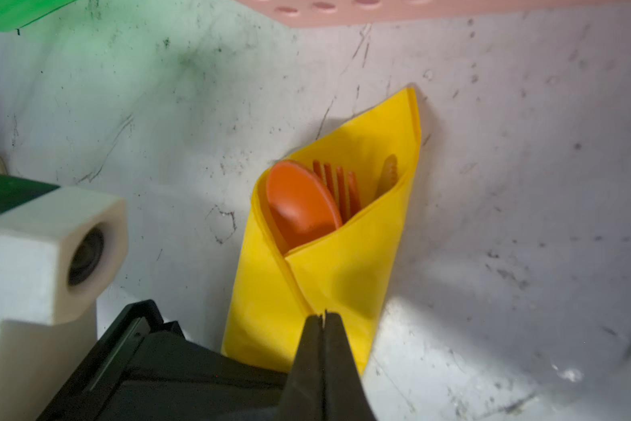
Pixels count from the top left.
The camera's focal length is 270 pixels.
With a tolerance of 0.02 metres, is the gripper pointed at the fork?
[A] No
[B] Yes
A
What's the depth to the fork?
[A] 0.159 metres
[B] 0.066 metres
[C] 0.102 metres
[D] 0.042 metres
C
